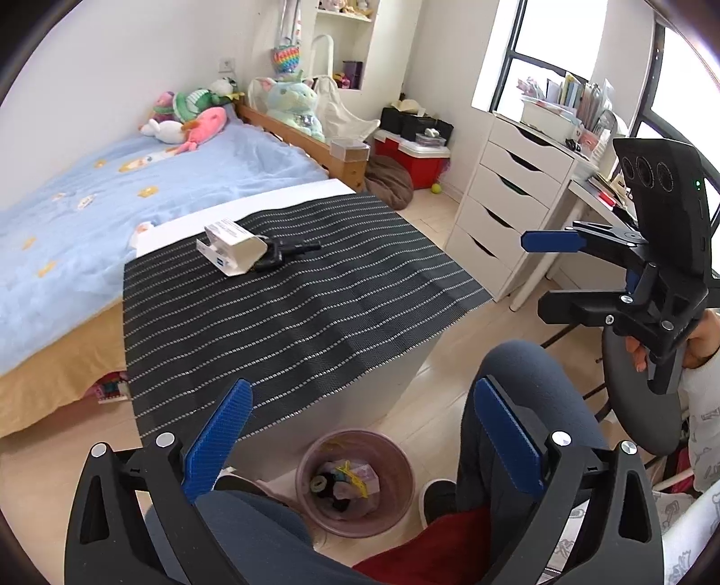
Operator: The pink waste bin near (x=360, y=528) and the red box near (x=419, y=167): which of them is farther from the lens?
Robot: red box
Operator: The point at (x=152, y=256) and the point at (x=555, y=384): which of them is farther from the lens?
Robot: point at (x=152, y=256)
Operator: The white paper package near (x=230, y=245) and the point at (x=284, y=157): which of them is farther from the lens?
Robot: point at (x=284, y=157)
Operator: The black striped mat near (x=293, y=315) and the point at (x=492, y=198): which of them is farther from the lens?
Robot: point at (x=492, y=198)
Operator: The point at (x=488, y=257) and the point at (x=510, y=357): which of them is farther from the lens?
Robot: point at (x=488, y=257)
Operator: Does the point at (x=186, y=296) fall at a range of less than 20 centimetres from the camera? (Y/N)
Robot: N
Operator: Determine the distance from the red box near (x=419, y=167) to the black striped mat near (x=293, y=315). Give it in centimeters. Digits only.
Robot: 151.0
